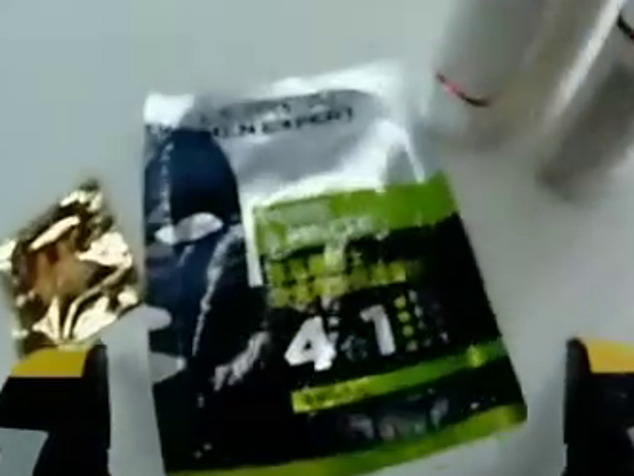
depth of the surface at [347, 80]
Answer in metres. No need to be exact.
I'd say 0.17 m.

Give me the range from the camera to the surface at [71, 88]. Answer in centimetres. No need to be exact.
18 cm.

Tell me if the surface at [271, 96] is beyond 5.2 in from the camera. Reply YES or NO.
YES.

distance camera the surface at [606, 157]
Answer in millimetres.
114 mm from the camera.

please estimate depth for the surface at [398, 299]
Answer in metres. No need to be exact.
0.13 m from the camera.

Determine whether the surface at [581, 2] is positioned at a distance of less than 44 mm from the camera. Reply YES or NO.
NO.

